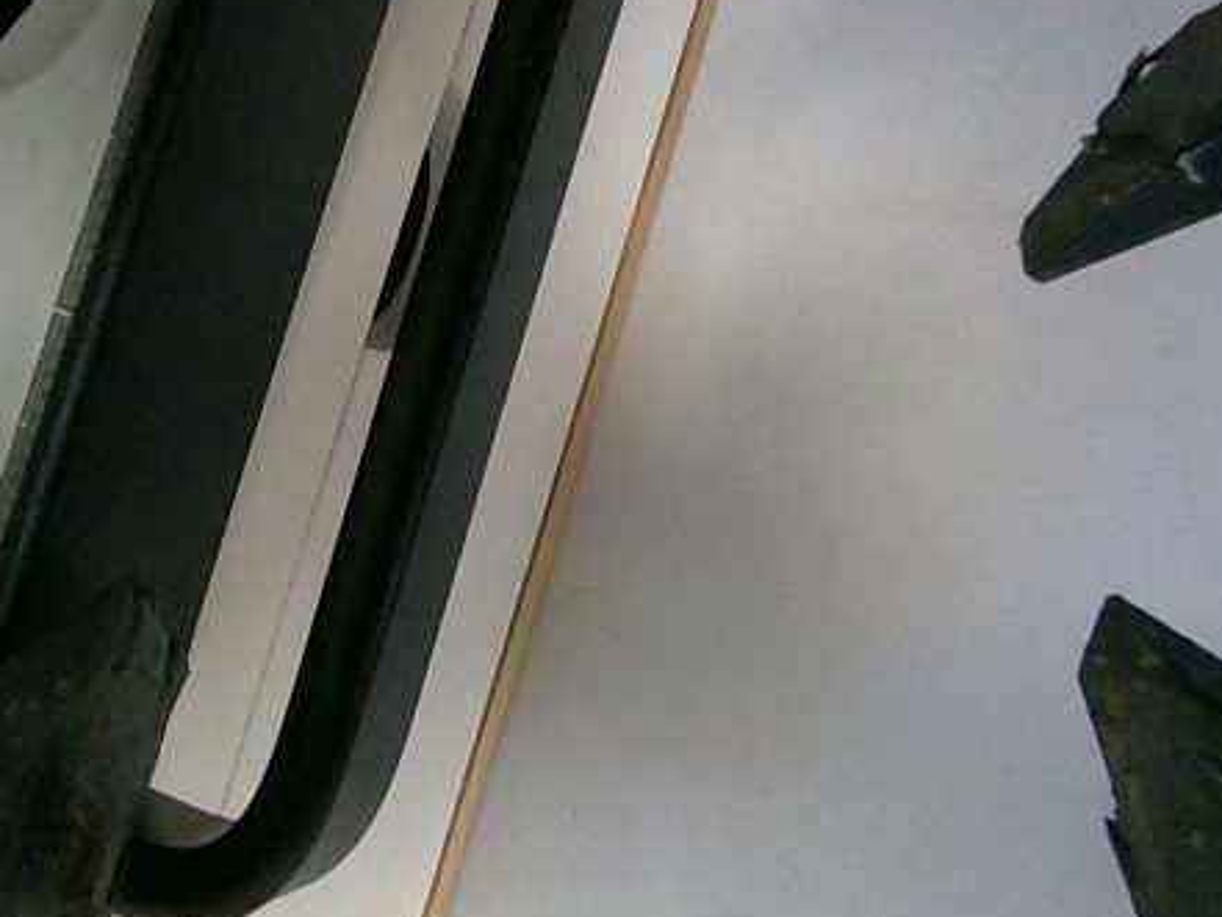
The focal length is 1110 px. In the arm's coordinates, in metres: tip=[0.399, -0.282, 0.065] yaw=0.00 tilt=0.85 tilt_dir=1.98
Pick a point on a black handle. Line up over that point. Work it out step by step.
Black handle: pixel (458, 353)
Where the gripper would land: (838, 663)
Gap right in the image ~ -0.008 m
Gap up in the image ~ 0.021 m
Image right, in the arm's axes = (cos(yaw), sin(yaw)) = (cos(0.00), sin(0.00)) = (1.000, 0.000)
Image up, in the arm's axes = (-sin(yaw), cos(yaw)) = (0.000, 1.000)
Move = gap right * image right + gap up * image up = -0.008 * (1.000, 0.000) + 0.021 * (0.000, 1.000) = (-0.008, 0.021) m
New position = tip + move = (0.399, -0.282) + (-0.008, 0.021) = (0.391, -0.261) m
Length of the move = sqrt((-0.008)**2 + 0.021**2) = 0.022 m
Lined up before the move (within 0.02 m)? 0.022 >= 0.02, so no
